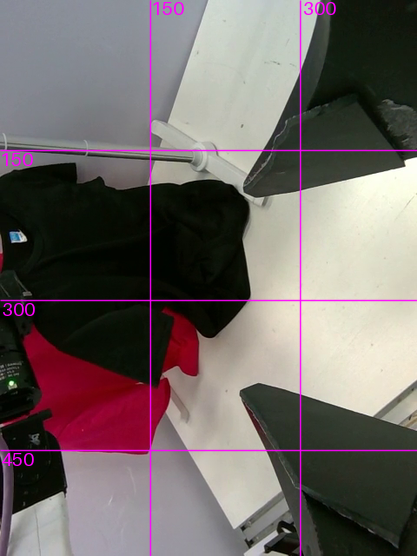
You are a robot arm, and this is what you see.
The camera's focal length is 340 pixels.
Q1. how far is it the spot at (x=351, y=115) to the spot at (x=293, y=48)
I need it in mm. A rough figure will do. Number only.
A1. 559

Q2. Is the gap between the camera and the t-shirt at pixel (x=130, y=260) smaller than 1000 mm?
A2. yes

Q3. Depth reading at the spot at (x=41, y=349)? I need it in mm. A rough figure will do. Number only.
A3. 622

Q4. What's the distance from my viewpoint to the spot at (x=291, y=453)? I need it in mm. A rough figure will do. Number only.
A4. 94

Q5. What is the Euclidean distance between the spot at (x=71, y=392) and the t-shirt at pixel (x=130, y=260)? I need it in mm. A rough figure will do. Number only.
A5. 255

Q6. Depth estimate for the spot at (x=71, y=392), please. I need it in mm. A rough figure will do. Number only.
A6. 595

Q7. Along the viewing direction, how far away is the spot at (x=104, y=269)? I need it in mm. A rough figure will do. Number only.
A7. 567

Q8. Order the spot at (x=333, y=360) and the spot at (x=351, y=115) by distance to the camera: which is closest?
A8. spot at (x=351, y=115)

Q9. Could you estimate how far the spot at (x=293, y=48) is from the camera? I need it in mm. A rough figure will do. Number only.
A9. 526

